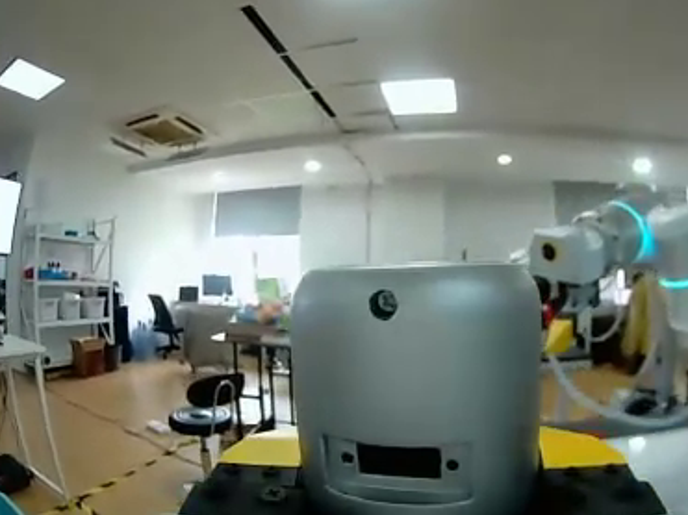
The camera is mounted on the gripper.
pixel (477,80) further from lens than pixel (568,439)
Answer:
yes
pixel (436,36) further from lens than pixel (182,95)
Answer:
no
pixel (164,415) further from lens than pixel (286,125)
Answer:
no
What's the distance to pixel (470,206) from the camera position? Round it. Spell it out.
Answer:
four hundred sixty-two centimetres
